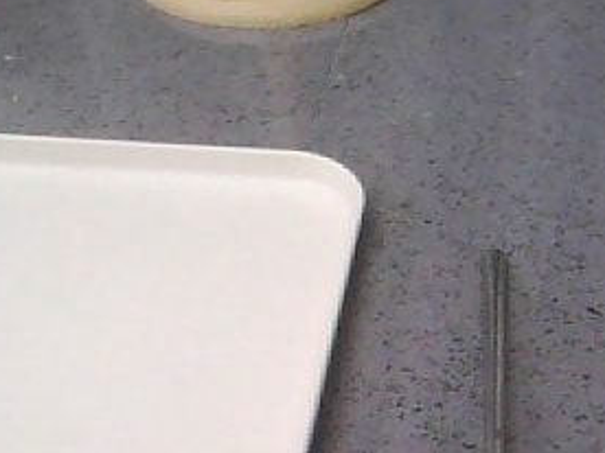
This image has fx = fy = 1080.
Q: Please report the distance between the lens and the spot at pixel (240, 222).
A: Approximately 16.6 inches.
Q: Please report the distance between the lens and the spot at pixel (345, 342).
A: Approximately 14.3 inches.
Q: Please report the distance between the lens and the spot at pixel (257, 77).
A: Approximately 20.3 inches.
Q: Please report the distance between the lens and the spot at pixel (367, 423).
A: Approximately 13.1 inches.
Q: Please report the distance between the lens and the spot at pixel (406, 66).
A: Approximately 20.4 inches.
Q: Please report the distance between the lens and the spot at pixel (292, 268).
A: Approximately 15.6 inches.
